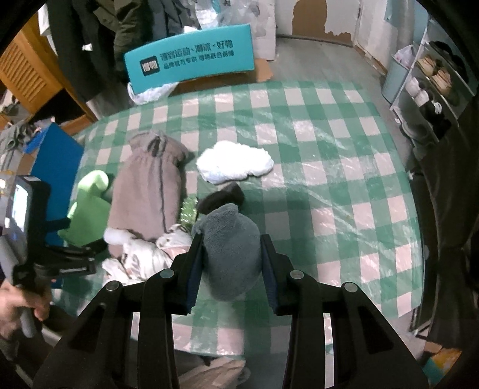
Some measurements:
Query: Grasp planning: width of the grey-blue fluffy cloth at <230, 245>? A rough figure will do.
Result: About 3 cm.
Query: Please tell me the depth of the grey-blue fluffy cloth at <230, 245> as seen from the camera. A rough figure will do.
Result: About 10 cm.
